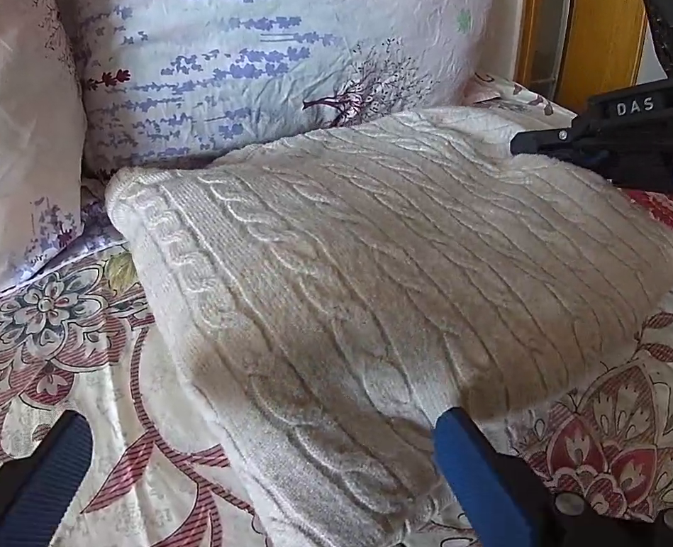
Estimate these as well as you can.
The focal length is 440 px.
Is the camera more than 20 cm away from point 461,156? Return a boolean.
true
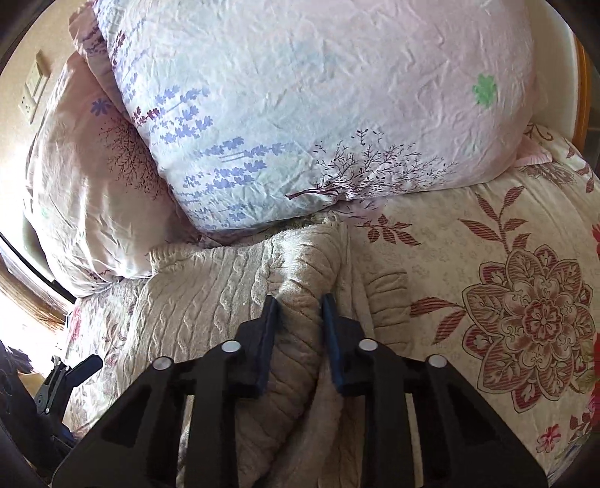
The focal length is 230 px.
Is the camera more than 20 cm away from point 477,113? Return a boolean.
false
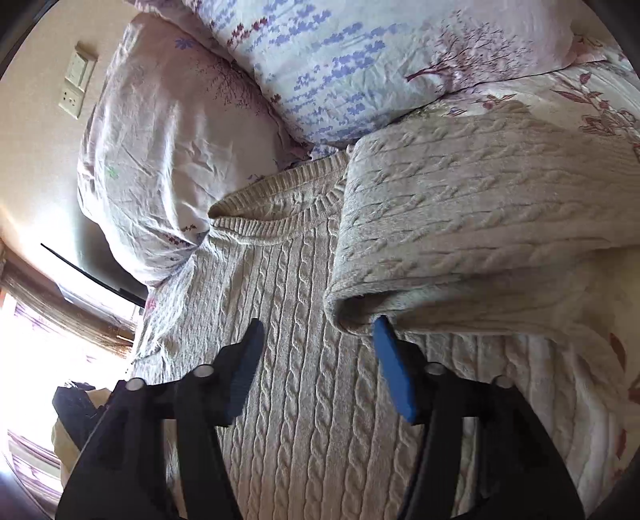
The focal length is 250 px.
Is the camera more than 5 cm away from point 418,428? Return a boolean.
true
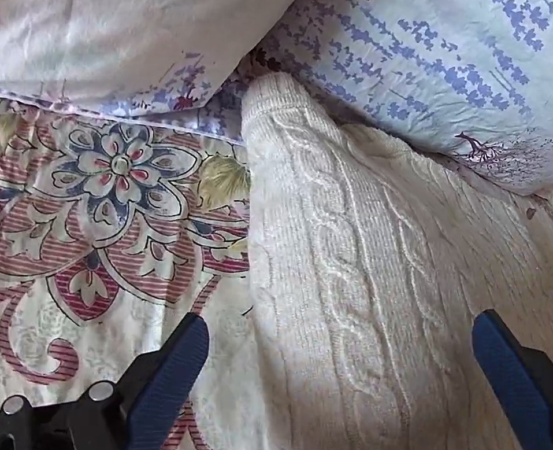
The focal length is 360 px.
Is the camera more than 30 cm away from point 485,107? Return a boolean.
false
